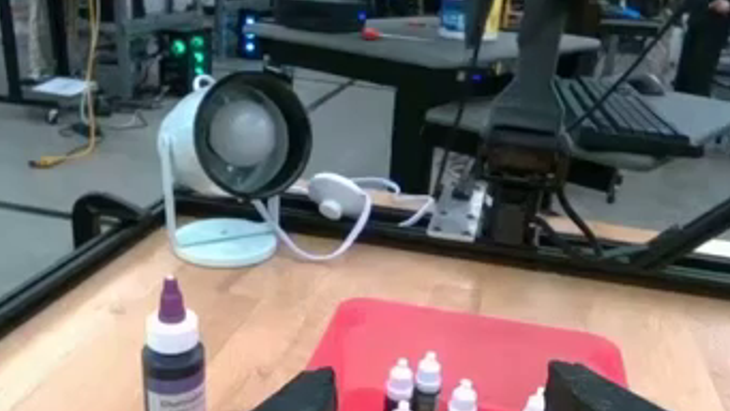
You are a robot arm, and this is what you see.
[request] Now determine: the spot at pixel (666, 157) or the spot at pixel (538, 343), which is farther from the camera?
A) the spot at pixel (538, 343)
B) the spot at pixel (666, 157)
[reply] B
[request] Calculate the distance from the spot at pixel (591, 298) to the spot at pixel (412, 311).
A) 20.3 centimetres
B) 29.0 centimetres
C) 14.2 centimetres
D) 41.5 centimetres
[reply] B
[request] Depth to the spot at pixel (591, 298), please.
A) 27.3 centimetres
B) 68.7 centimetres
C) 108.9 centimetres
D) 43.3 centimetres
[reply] B
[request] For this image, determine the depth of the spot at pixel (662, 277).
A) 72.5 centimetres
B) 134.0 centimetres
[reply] A
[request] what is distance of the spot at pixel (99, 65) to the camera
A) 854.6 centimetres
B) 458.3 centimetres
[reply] B
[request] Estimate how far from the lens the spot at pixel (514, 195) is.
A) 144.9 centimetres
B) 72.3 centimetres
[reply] B
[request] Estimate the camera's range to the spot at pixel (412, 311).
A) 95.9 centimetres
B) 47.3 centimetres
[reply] B
